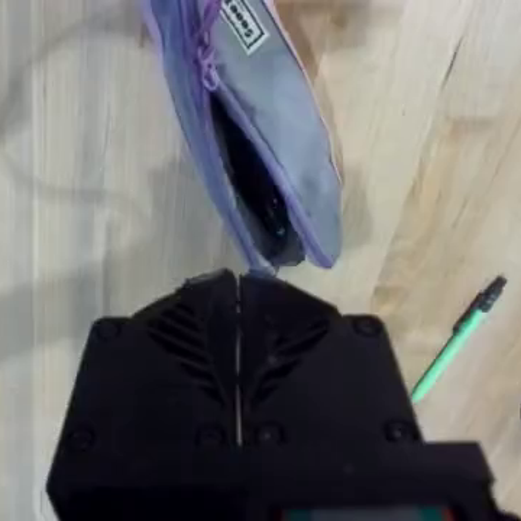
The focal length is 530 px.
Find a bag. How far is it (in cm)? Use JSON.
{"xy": [248, 113], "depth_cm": 28.1}
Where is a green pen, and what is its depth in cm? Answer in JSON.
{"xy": [473, 319], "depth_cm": 46.0}
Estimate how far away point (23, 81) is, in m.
0.359
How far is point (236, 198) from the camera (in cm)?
31.5
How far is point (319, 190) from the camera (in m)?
0.319
